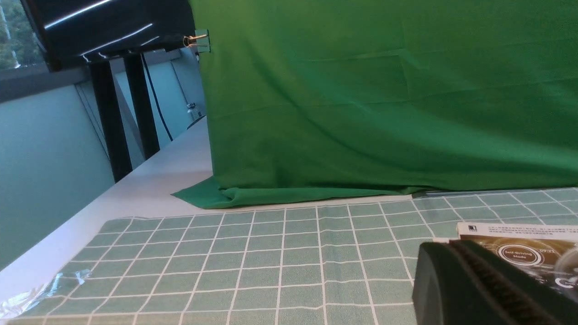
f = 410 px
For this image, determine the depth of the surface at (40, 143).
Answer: 1429 mm
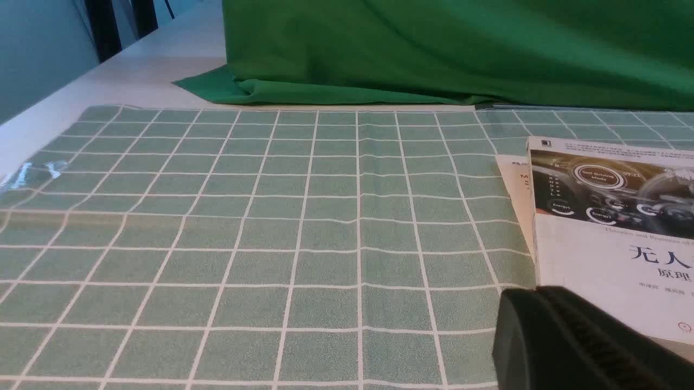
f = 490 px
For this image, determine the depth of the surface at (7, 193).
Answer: 452 mm
